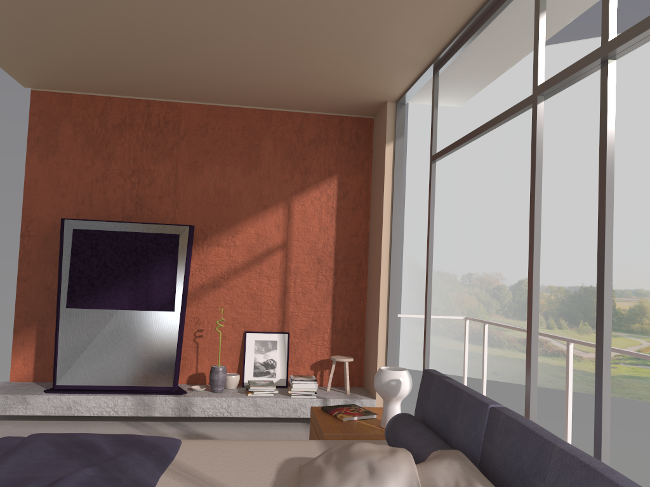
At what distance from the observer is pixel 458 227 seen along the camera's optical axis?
22461 millimetres

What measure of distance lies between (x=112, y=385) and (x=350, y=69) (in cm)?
352

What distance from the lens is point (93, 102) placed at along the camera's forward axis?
5.67 metres

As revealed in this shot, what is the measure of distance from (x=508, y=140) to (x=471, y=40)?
62.3ft

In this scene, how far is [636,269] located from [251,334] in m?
17.5

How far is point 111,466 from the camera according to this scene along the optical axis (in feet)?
7.73

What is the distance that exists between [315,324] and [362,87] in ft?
8.00

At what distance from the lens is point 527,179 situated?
69.5 ft

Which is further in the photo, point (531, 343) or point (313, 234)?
point (313, 234)

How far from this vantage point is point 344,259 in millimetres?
5959

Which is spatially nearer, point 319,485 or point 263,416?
point 319,485

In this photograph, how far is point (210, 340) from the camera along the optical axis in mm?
5725

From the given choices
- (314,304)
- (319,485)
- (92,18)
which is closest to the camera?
(319,485)

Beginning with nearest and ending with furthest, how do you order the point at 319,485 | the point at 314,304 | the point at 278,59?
the point at 319,485
the point at 278,59
the point at 314,304

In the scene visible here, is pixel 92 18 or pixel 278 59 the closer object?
pixel 92 18

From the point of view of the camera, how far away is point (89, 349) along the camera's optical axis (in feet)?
16.8

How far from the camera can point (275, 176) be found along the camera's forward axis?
5897 mm

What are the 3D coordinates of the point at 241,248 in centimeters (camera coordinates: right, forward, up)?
(-86, 581, -5)

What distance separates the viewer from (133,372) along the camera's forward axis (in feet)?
16.9

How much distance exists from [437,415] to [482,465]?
0.54m

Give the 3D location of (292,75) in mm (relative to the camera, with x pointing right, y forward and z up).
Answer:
(-279, 4895, 1465)

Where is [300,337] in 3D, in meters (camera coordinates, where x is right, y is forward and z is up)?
(-0.25, 5.86, -0.97)

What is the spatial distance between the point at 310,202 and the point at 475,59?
7.44 ft
